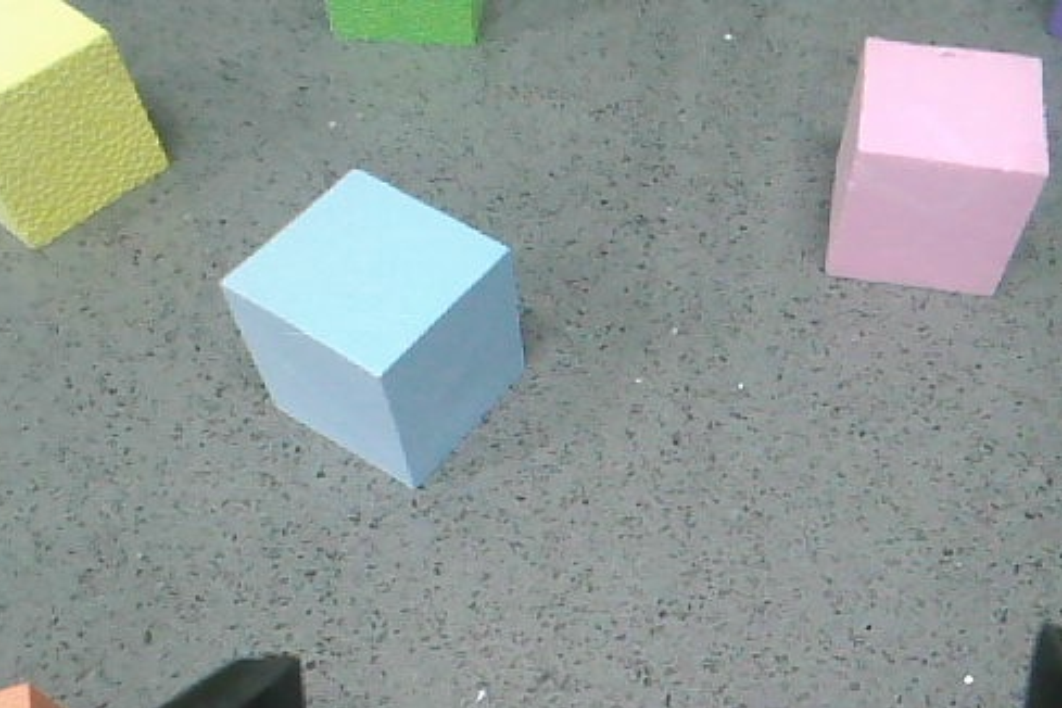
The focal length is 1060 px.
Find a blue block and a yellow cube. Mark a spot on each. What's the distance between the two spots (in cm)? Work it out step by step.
Blue block: at (378, 309), depth ≈ 30.3 cm
Yellow cube: at (59, 131), depth ≈ 37.0 cm
Gap in the image plane ≈ 14.6 cm
Depth gap = 37.0 - 30.3 = 6.7 cm
Total distance = √(gap in the image plane² + depth gap²) = √(14.6² + 6.7²) = 16.1 cm
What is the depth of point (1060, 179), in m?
0.43
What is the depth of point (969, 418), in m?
0.36
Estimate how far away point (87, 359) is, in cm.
36.5
